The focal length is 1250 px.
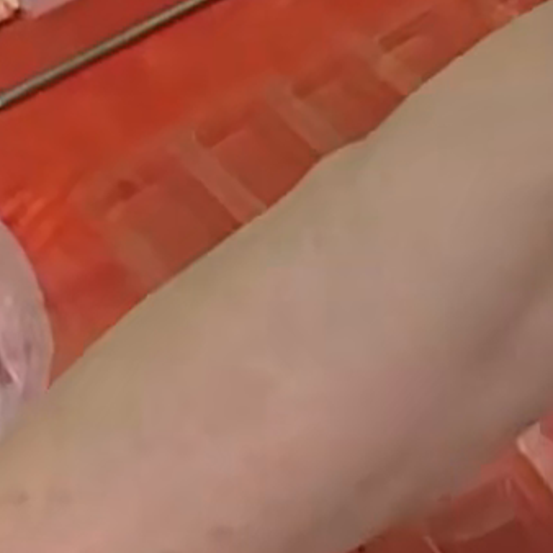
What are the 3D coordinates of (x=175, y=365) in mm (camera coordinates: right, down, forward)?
(-19, 16, 234)

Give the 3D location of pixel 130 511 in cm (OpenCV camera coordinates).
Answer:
(-2.6, 4.3, 23.0)

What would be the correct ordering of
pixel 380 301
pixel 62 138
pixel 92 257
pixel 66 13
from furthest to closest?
1. pixel 66 13
2. pixel 62 138
3. pixel 92 257
4. pixel 380 301

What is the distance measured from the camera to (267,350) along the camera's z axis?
228mm

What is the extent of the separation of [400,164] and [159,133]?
21.2 cm

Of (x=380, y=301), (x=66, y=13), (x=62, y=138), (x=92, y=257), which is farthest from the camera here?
(x=66, y=13)

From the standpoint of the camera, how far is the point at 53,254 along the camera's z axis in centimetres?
41.1

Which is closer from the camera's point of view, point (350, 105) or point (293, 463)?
point (293, 463)

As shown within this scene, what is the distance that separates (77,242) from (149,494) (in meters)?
0.19

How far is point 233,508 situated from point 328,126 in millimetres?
219

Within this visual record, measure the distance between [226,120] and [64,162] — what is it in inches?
2.27

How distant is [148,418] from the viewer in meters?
0.23

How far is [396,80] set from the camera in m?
0.45

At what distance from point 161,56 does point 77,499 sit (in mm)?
260

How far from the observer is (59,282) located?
40.3 centimetres

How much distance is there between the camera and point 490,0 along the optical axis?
0.46 m

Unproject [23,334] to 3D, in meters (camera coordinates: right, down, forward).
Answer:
(-0.076, 0.018, 0.387)

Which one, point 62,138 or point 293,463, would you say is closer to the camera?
point 293,463

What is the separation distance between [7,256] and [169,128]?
72 mm

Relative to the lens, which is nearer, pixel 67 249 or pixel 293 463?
pixel 293 463

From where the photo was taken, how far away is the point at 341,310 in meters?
0.23

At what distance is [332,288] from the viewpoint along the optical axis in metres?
0.23

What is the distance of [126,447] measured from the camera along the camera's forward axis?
0.23 metres
